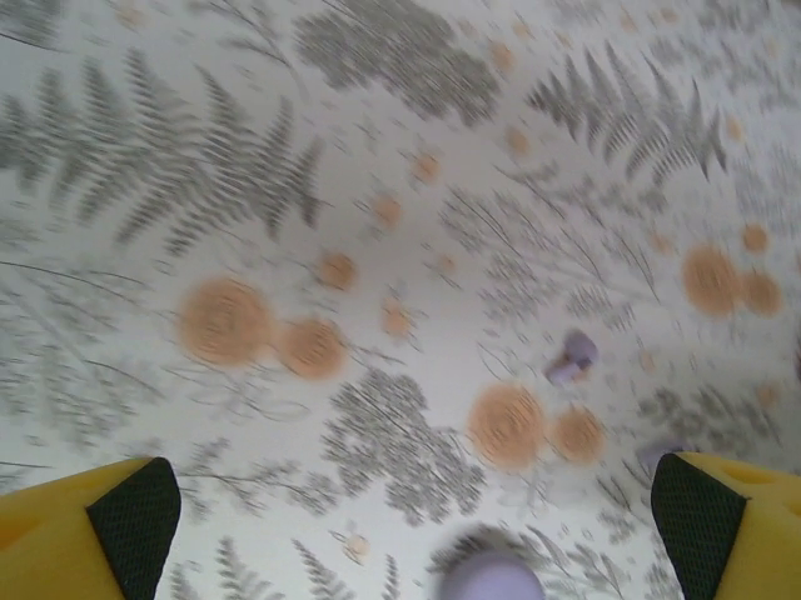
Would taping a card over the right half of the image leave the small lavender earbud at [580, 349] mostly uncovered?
no

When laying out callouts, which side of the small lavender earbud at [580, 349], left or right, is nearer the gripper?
left

